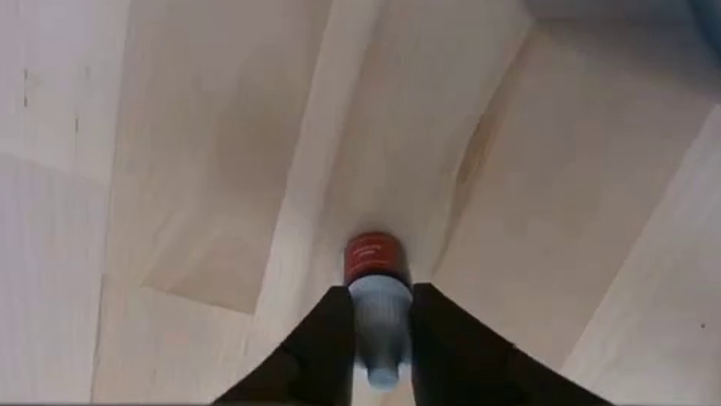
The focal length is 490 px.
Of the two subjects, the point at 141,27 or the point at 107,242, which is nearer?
the point at 141,27

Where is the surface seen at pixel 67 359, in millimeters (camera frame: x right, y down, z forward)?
(-95, 51, 151)

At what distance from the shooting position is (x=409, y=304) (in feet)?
0.336

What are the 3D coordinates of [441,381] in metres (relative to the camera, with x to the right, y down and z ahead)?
(0.013, 0.028, 0.077)

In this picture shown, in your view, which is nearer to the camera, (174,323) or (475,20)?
(475,20)

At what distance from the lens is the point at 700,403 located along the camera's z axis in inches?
5.92

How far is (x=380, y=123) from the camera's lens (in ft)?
0.402

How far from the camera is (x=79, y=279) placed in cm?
14.0

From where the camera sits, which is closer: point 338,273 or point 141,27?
point 141,27

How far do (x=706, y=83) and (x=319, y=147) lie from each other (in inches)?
3.64

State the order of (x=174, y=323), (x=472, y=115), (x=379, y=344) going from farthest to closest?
(x=174, y=323) → (x=472, y=115) → (x=379, y=344)

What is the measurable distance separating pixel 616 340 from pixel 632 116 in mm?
65

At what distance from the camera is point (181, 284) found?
14.0 centimetres

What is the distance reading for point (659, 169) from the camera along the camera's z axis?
12.5 centimetres

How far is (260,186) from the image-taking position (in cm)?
12.9

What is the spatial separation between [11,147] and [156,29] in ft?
0.173

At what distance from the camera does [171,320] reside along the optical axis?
0.476 feet

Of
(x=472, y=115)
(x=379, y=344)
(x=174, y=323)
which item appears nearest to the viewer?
(x=379, y=344)

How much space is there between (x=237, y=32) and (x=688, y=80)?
0.348 feet

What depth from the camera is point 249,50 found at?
0.117 m

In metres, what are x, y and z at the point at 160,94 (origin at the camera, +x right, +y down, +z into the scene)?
(-0.050, -0.027, 0.121)

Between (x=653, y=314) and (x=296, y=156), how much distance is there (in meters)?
0.109

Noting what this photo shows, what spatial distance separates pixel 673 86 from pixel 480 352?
87 mm
